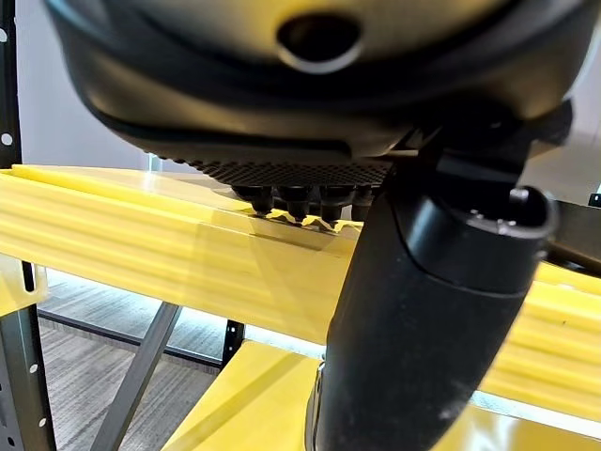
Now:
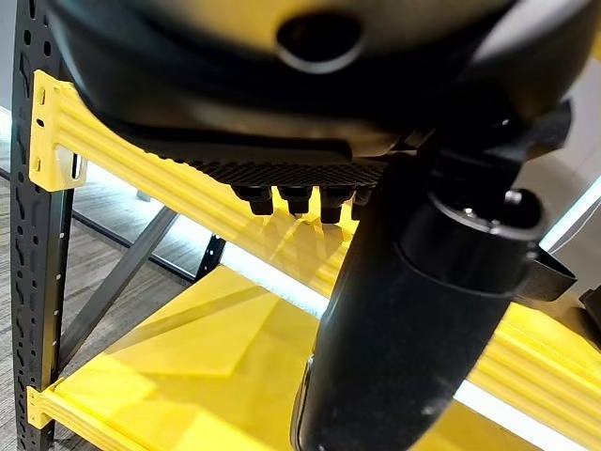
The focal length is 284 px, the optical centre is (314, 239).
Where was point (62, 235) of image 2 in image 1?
[34, 368]
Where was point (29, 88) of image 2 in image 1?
out of view
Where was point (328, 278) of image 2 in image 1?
hidden
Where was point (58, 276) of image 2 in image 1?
[42, 422]
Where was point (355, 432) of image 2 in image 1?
on the gripper
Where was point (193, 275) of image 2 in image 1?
[220, 359]
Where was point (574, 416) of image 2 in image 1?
out of view
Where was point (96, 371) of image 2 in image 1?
out of view
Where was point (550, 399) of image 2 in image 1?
out of view
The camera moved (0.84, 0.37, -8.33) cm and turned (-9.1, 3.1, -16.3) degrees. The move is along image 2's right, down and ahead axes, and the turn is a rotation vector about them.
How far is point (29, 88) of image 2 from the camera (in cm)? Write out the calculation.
Match in image 1: out of view, so can't triangulate
Depth by eye ≈ 26.1 cm
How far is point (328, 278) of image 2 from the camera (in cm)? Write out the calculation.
Match in image 1: hidden, so can't triangulate
Depth by eye ≈ 22.7 cm
